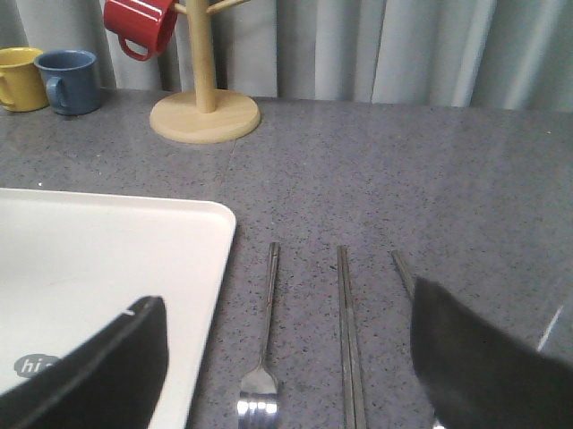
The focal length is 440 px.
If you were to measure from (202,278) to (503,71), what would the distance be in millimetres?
539

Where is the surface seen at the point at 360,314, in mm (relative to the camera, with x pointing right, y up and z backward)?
(60, -86, -347)

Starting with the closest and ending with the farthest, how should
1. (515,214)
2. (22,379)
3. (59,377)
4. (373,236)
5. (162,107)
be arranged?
(59,377) < (22,379) < (373,236) < (515,214) < (162,107)

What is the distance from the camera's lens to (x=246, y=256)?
15.56 inches

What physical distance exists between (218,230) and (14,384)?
195mm

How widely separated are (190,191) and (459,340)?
1.331 ft

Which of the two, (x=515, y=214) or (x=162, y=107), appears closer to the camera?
(x=515, y=214)

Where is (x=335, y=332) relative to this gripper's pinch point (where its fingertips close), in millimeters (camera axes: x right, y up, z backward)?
(36, -65, -217)

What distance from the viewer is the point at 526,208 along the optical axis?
0.461 metres

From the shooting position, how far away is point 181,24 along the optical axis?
60.5 cm

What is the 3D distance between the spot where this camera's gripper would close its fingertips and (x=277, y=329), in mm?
226

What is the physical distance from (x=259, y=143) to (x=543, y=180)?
0.333 metres

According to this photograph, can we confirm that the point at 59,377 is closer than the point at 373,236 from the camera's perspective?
Yes

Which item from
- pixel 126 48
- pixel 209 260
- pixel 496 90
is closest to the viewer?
pixel 209 260

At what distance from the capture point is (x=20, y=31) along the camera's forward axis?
0.661 metres

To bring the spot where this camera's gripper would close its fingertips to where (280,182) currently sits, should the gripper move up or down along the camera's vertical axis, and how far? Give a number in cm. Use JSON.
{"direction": "up", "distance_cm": 5.6}

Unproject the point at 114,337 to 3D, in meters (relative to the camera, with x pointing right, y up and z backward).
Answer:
(-0.034, -0.027, -0.090)

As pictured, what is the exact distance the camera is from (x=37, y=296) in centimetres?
35.0

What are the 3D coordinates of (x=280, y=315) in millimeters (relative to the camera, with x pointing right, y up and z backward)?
(-2, -87, -343)

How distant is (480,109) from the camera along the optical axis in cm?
65.4

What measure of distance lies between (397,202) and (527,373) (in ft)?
1.311

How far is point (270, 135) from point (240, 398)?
360 mm

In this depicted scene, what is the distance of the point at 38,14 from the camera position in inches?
24.88

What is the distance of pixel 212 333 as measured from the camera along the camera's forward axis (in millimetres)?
329

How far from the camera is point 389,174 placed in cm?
50.7

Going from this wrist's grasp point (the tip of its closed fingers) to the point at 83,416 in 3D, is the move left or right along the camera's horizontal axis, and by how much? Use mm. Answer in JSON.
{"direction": "left", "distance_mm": 36}

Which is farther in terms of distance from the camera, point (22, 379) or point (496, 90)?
point (496, 90)
